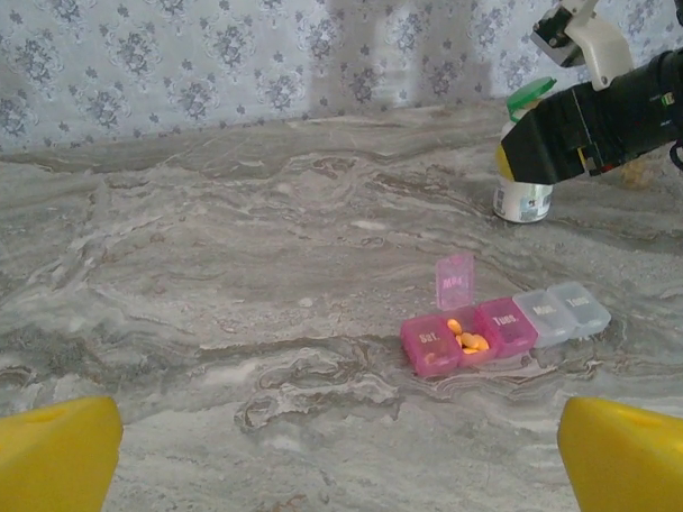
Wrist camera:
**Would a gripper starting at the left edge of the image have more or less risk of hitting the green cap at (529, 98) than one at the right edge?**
Less

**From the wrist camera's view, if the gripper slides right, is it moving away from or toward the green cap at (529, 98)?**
Toward

